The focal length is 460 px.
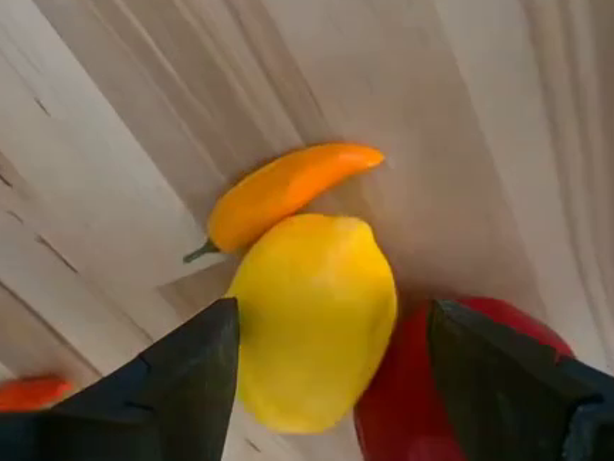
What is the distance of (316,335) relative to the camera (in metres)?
0.11

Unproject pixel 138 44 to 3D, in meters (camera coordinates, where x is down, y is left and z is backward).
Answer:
(-0.049, 0.044, -0.119)

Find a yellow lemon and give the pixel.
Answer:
(311,324)

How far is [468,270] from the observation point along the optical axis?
144 mm

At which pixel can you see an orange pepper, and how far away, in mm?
(289, 187), 125 mm

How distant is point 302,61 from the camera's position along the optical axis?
11.7 cm

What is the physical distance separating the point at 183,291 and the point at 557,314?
126mm

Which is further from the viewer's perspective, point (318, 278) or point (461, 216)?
point (461, 216)

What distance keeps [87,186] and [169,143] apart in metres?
0.03

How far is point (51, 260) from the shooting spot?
16.3 cm

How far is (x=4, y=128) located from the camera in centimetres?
13.7

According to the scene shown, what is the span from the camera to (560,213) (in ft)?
0.43

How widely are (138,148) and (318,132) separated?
54mm

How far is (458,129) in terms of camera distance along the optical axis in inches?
4.77

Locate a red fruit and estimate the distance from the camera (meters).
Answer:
(402, 407), 0.116 meters

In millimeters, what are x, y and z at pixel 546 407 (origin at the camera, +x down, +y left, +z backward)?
(25, -33, -64)

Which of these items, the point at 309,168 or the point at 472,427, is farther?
the point at 309,168

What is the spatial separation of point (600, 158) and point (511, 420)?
82 millimetres

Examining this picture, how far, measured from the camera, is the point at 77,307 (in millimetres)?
175
